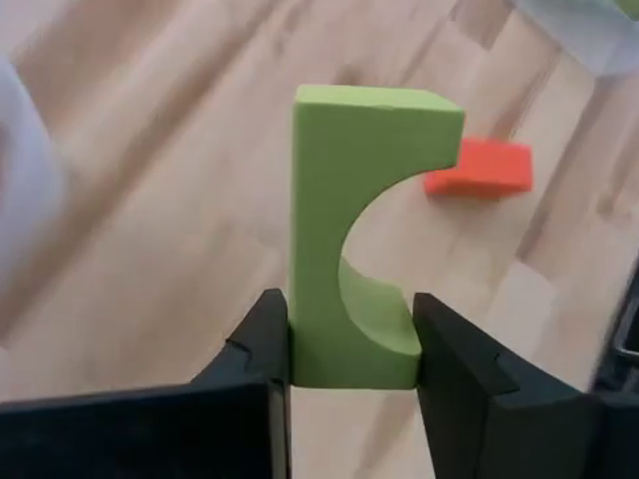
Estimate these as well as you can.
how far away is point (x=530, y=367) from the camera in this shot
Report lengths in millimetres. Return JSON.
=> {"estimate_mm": 68}
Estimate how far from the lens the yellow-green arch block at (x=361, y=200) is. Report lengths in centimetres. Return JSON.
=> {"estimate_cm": 7.6}
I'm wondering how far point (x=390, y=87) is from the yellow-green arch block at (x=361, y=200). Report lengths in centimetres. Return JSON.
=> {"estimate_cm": 23.4}
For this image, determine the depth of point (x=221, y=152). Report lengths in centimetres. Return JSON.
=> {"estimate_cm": 25.1}
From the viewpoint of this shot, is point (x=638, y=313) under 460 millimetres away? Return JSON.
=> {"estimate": true}
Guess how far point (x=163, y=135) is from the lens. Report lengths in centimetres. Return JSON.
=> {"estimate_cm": 24.4}
